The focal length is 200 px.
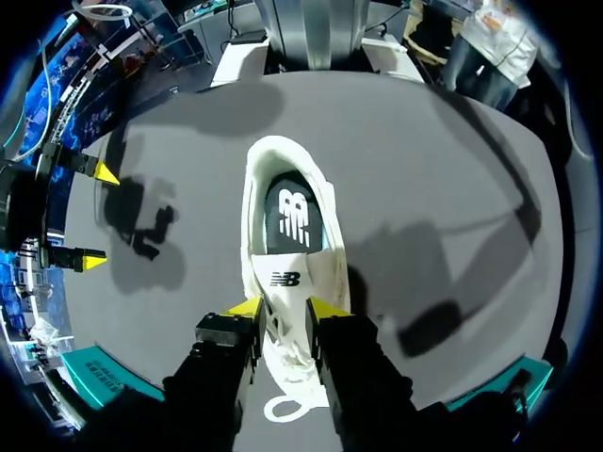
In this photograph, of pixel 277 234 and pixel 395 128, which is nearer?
pixel 277 234

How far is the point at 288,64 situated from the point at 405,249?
0.727m

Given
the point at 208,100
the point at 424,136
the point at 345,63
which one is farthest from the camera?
the point at 345,63

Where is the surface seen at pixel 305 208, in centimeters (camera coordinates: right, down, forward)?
(1.0, -1.7, 19.7)

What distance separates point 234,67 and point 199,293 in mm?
803

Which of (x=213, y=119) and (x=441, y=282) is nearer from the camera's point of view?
(x=441, y=282)

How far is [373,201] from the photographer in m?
0.236

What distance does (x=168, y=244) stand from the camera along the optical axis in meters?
0.259

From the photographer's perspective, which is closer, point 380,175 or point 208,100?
point 380,175

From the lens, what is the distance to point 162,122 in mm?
302

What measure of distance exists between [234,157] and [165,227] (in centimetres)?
15.2

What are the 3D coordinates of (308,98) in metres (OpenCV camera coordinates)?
(0.021, -0.201, 0.269)

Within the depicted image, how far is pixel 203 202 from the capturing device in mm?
261

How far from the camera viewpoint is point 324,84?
0.271 metres

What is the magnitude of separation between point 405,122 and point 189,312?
1.418ft

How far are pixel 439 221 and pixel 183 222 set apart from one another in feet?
1.194

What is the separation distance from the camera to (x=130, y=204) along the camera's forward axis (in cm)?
28.1

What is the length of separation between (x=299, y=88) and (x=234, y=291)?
1.072ft

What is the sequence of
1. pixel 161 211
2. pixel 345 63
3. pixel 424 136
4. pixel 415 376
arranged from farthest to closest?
pixel 345 63, pixel 161 211, pixel 424 136, pixel 415 376

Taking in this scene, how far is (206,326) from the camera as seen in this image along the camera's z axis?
73 mm

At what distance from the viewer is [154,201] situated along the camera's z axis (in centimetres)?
27.4

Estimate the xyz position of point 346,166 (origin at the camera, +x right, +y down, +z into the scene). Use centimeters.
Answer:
(6.6, -7.7, 24.6)

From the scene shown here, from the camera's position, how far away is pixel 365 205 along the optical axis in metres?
0.236
